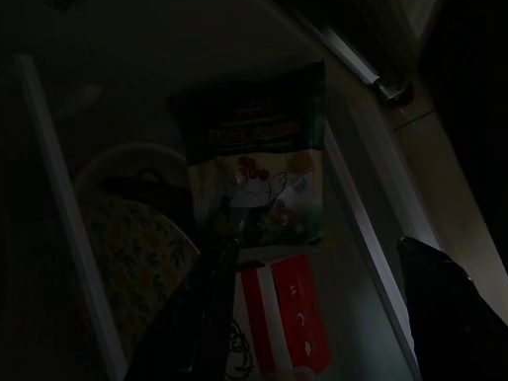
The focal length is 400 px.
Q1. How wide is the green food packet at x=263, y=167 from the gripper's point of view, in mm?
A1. roughly 114 millimetres

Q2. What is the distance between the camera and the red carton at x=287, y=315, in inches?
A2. roughly 12.6 inches

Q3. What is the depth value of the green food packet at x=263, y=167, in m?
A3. roughly 0.331 metres

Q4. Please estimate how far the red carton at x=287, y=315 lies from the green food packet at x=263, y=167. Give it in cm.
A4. roughly 12.1 centimetres

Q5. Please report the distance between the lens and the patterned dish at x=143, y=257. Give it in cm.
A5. roughly 31.6 centimetres

